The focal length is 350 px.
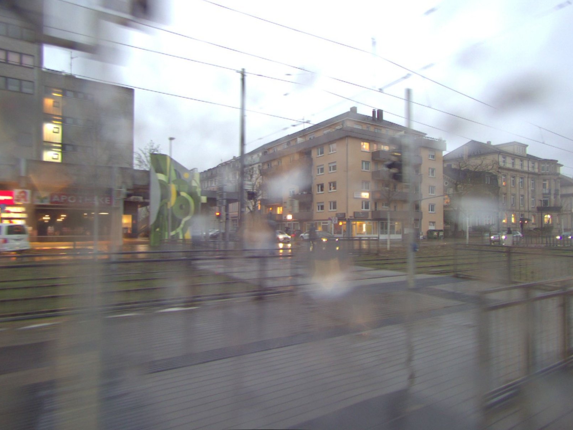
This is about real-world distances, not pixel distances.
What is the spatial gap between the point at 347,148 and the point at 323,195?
7.87 metres

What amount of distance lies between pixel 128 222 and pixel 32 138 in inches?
563

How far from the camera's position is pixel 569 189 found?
6.88 metres

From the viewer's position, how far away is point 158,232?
32298mm

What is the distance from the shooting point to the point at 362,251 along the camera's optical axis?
62.8 ft

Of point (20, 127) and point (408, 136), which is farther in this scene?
point (20, 127)

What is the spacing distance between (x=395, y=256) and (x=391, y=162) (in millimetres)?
9822

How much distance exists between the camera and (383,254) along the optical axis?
18234 millimetres

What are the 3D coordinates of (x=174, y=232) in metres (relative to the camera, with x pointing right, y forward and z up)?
(-10.69, 33.15, -1.56)

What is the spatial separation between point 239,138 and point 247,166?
3.89 feet

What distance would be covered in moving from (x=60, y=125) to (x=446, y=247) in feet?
156

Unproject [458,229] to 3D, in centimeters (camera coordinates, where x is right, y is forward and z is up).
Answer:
(3074, 6461, -256)

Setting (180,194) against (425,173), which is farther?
(425,173)

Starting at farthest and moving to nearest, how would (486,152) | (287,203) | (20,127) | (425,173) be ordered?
(486,152)
(425,173)
(20,127)
(287,203)

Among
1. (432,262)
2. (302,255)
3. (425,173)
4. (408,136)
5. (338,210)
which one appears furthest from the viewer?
(425,173)

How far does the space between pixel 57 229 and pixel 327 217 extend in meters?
32.4

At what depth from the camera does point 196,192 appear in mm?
34491

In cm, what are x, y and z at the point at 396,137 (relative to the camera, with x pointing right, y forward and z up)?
(255, 833, 172)

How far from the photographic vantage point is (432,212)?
5814 centimetres

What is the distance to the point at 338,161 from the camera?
51231 mm

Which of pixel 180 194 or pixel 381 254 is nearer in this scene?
pixel 381 254

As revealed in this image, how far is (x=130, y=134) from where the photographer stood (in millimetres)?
50076

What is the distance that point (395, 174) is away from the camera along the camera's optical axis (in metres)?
8.32
